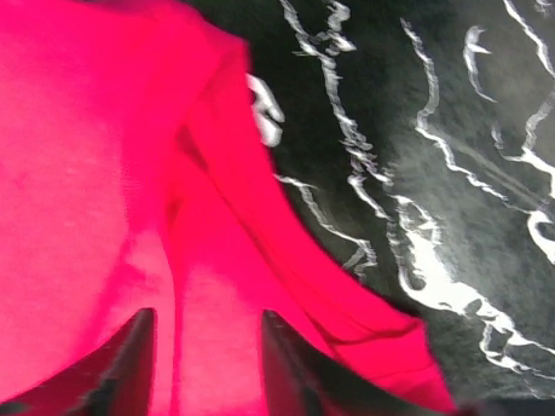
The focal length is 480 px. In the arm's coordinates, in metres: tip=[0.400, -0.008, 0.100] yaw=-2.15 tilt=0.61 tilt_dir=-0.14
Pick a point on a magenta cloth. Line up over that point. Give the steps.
Magenta cloth: at (46, 168)
Where the gripper would land: (258, 245)
Error right in the image ~ -0.108 m
Error up in the image ~ 0.034 m
Image right, in the arm's axes = (cos(yaw), sin(yaw)) = (cos(-2.15), sin(-2.15)) = (-0.547, -0.837)
Image up, in the arm's axes = (-sin(yaw), cos(yaw)) = (0.837, -0.547)
Move = error right * image right + error up * image up = -0.108 * (-0.547, -0.837) + 0.034 * (0.837, -0.547) = (0.088, 0.072) m
New position = tip + move = (0.400, -0.008) + (0.088, 0.072) = (0.488, 0.064) m
Length of the move = sqrt(0.088**2 + 0.072**2) = 0.114 m
Lined up before moving (within 0.02 m)? 0.114 >= 0.02, so no
